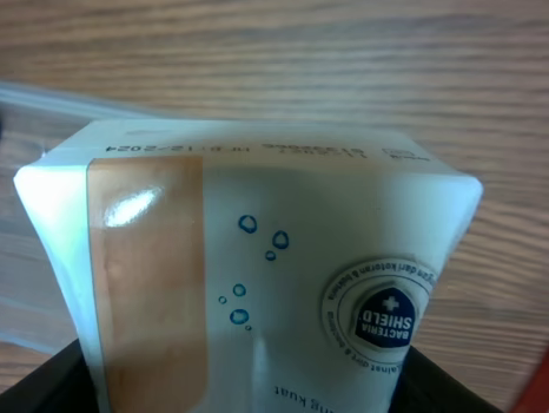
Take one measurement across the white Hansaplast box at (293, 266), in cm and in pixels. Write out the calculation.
Physical span ~ 7.0 cm
Edge pixels: (53, 266), (443, 266)
Span in the image = 443 - 53 = 390 px
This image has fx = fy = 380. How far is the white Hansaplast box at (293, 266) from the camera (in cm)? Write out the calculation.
Distance from the camera = focal length * physical span / span in the image = 380 * 7.0 / 390 = 6.8 cm
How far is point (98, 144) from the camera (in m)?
0.07
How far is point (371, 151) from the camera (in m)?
0.07
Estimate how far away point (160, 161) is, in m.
0.06
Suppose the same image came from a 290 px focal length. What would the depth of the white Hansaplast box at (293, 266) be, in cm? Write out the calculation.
Distance from the camera = focal length * physical span / span in the image = 290 * 7.0 / 390 = 5.2 cm
